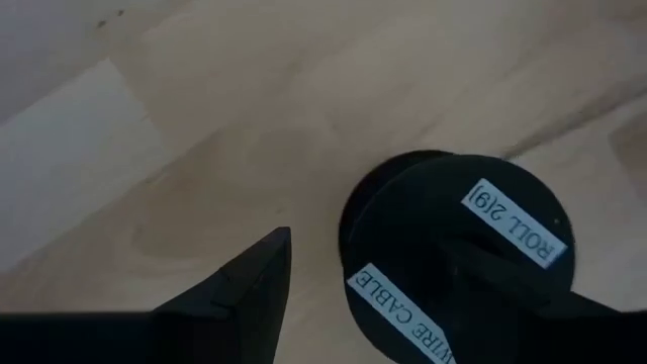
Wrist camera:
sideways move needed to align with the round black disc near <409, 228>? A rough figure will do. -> Right: 13 mm
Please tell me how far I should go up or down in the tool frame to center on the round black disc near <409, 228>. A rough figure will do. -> Up: 13 mm
